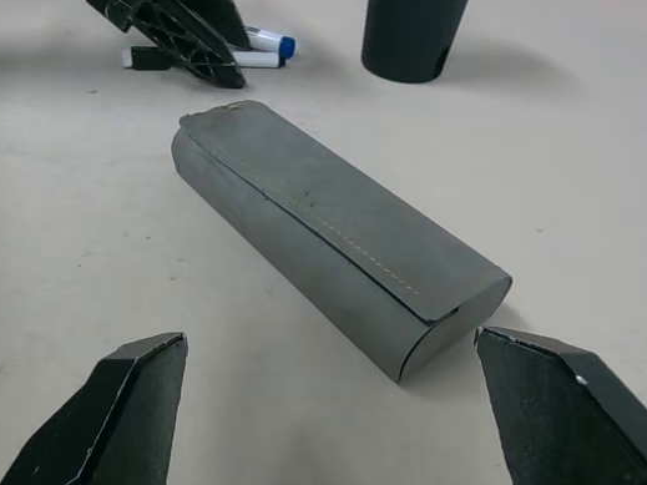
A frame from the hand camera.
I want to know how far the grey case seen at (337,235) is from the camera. 16.5 cm.
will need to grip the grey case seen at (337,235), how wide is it 5.1 cm.
